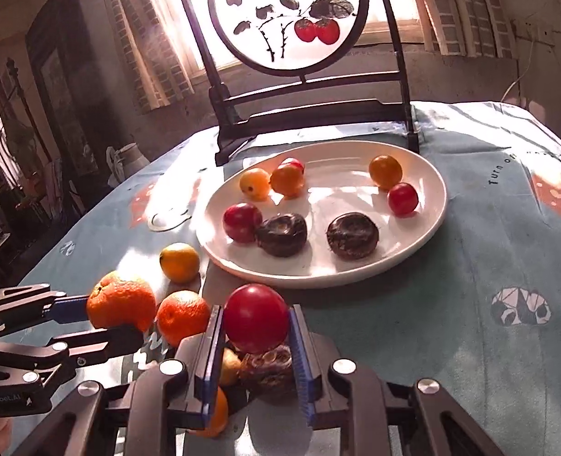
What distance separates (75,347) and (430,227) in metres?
0.250

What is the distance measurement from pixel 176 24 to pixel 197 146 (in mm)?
882

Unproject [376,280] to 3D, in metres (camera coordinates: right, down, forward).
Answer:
(0.076, 0.040, 0.211)

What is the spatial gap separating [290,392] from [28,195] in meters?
3.470

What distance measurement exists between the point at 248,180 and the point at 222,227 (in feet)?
0.237

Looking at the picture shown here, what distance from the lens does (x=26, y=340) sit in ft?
0.781

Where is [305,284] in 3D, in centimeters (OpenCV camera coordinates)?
(1.7, 3.8, 18.7)

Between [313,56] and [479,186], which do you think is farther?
[313,56]

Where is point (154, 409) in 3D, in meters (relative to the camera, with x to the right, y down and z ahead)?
(-0.031, 0.046, 0.055)

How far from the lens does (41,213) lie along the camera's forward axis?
7.234 feet

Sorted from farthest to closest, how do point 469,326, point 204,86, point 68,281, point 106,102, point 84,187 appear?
point 84,187 → point 106,102 → point 204,86 → point 68,281 → point 469,326

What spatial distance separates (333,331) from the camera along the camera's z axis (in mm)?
185

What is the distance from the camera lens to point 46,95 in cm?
124.2

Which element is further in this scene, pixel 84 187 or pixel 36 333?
pixel 84 187

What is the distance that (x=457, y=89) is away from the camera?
0.789 metres

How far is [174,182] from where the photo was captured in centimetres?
47.8

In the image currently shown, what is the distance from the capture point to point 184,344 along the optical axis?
9.1 centimetres

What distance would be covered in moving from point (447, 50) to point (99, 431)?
37.44 inches

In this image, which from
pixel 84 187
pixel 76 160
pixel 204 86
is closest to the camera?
pixel 204 86

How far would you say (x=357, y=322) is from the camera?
0.606 feet

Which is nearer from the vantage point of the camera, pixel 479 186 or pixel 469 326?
pixel 469 326

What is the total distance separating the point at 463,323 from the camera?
15.2cm

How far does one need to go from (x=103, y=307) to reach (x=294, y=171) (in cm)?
24.6
